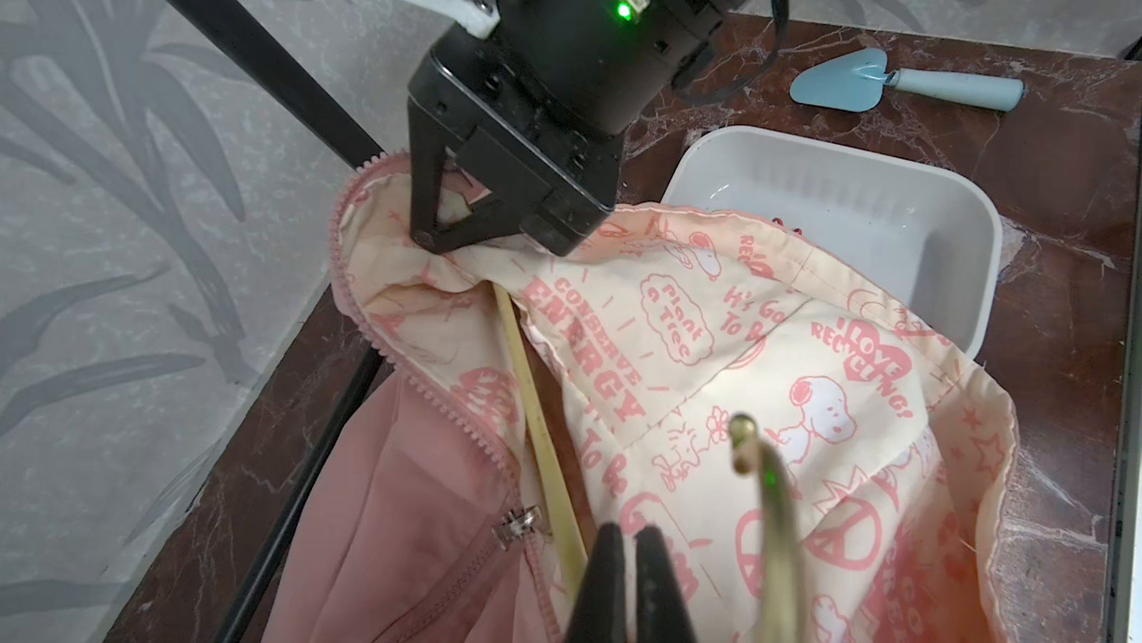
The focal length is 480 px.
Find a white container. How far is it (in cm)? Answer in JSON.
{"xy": [901, 217], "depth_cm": 41.3}
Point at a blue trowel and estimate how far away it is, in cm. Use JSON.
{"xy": [844, 84], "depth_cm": 46.9}
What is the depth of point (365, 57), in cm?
54.2
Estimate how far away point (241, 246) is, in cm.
47.8
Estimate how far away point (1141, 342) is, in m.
0.35
